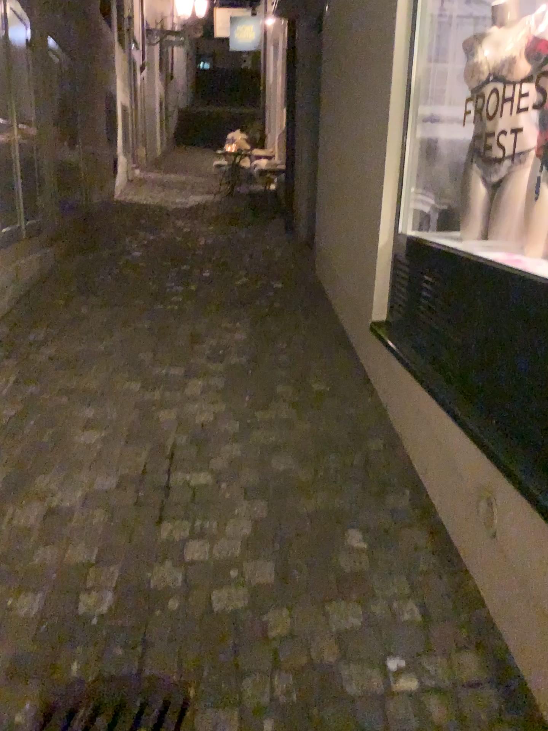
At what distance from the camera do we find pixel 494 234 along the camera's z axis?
253 centimetres

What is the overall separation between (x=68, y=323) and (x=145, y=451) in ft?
5.79

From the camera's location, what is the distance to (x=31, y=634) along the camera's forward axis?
1677mm

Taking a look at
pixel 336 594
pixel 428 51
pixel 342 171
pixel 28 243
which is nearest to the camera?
pixel 336 594

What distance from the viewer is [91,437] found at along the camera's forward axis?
8.84 ft

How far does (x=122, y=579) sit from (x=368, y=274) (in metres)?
2.01

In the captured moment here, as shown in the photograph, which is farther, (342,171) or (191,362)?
(342,171)

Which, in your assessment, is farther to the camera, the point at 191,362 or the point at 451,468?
the point at 191,362

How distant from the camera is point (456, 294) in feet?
7.08

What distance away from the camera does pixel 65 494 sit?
2283 mm

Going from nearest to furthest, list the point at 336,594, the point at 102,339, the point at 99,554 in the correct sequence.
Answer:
the point at 336,594 < the point at 99,554 < the point at 102,339

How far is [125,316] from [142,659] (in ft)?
9.57

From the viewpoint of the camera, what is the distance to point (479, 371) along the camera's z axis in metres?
1.94

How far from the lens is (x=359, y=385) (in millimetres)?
3240

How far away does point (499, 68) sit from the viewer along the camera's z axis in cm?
223

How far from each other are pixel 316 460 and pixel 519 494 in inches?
41.8

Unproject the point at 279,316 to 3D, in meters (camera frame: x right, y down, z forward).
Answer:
(0.05, -0.29, 4.34)

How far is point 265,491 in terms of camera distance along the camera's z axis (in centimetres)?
233

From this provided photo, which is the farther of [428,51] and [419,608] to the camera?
[428,51]

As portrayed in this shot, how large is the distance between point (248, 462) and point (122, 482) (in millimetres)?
513

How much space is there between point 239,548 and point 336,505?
419 mm

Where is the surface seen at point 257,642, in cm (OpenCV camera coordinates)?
(-4, 79, 167)

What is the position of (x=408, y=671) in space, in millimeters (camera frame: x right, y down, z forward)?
(350, 811, 1568)
